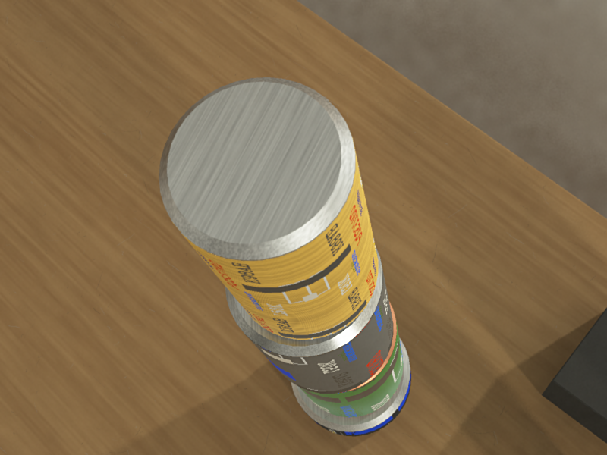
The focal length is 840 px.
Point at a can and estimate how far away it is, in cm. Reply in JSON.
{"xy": [274, 204], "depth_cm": 26.6}
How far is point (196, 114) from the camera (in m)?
0.282
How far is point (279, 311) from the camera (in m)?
0.324
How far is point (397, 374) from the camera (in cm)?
54.6
